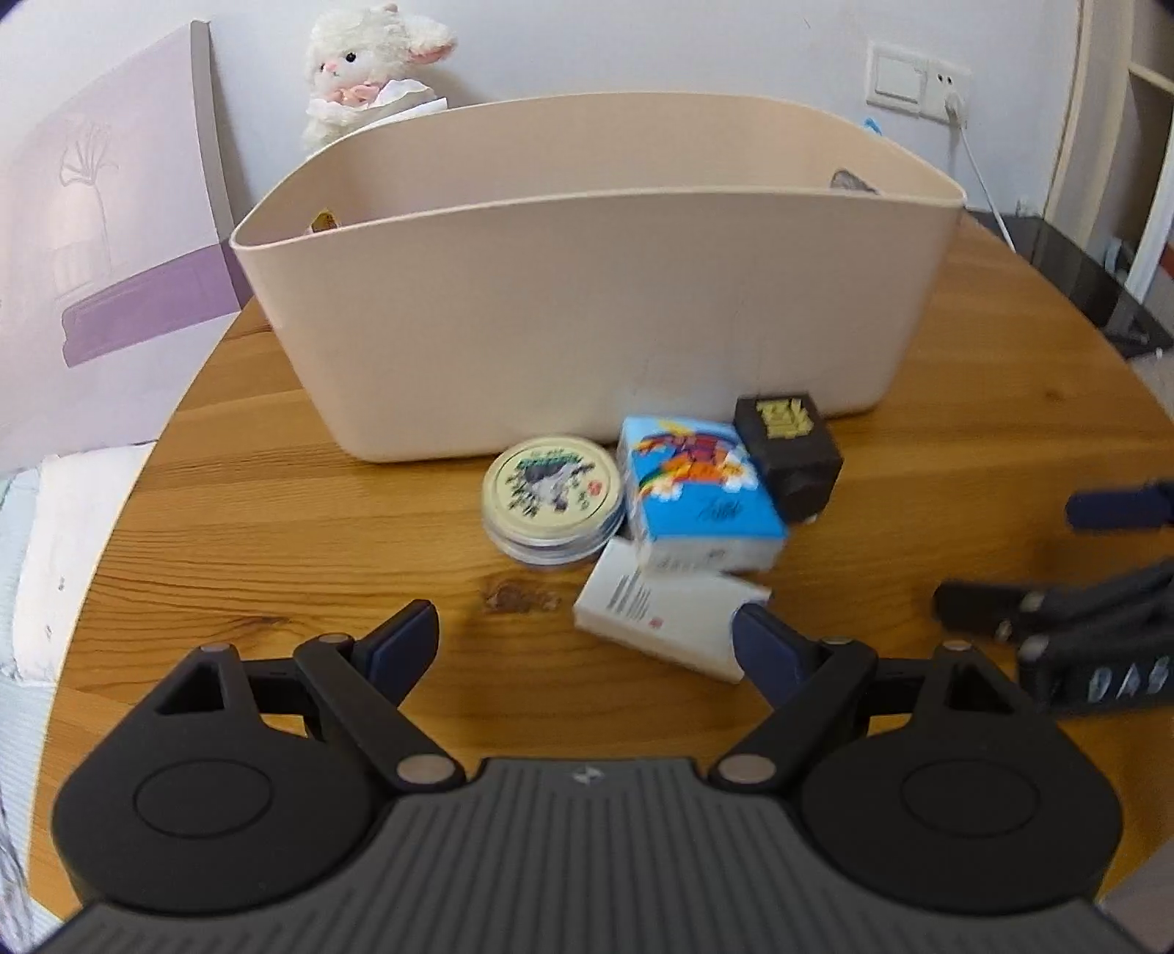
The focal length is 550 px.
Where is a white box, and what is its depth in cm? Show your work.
Position in the image: (674, 617)
Edge pixels: (653, 654), (681, 574)
Apparent size = √((681 − 653)² + (654 − 574)²) = 85 px
True size ≈ 2.7 cm
Depth = focal length × true size / apparent size = 550 × 2.7 / 85 = 17.5 cm
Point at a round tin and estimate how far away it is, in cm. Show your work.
Position in the image: (552, 494)
Edge pixels: (482, 507), (622, 494)
Apparent size = √((622 − 482)² + (507 − 494)²) = 141 px
True size ≈ 5.0 cm
Depth = focal length × true size / apparent size = 550 × 5.0 / 141 = 19.5 cm
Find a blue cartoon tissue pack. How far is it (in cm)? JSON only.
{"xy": [698, 505], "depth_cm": 17.4}
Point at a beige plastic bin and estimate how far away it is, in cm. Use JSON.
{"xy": [564, 263], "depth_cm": 15.5}
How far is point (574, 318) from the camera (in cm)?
17.2
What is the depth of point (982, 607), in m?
0.135
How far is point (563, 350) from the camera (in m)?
0.183
